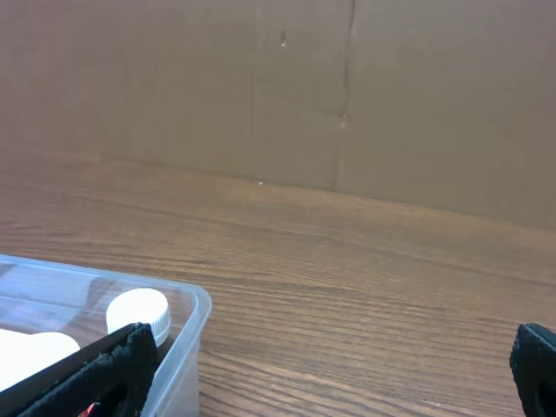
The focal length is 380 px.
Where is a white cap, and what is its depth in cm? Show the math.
Position in the image: (139, 306)
Edges: (109, 305), (169, 321)
Span in pixels = √((169 − 109)² + (321 − 305)²) = 62 px
Real span ≈ 3.2 cm
Depth = focal length × real span ÷ span in pixels = 380 × 3.2 ÷ 62 = 19.6 cm
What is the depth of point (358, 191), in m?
0.646
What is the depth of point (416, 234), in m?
0.540
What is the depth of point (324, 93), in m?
0.589
